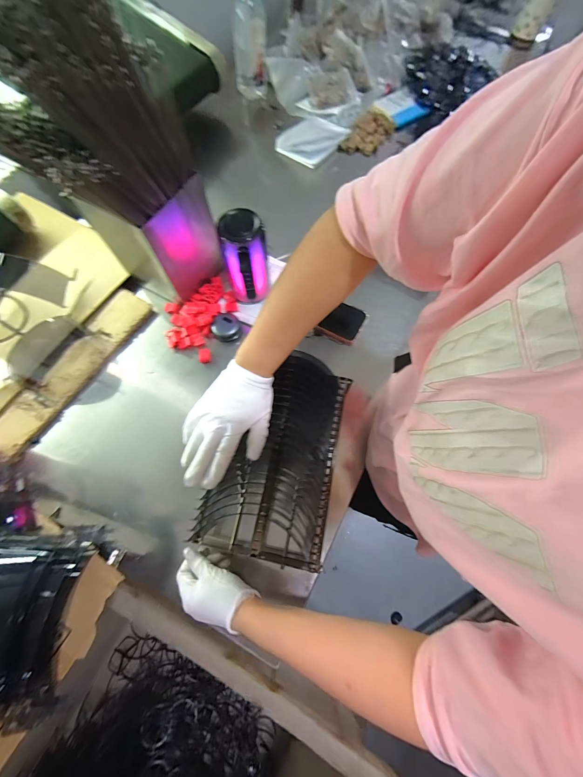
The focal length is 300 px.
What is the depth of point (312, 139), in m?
0.804
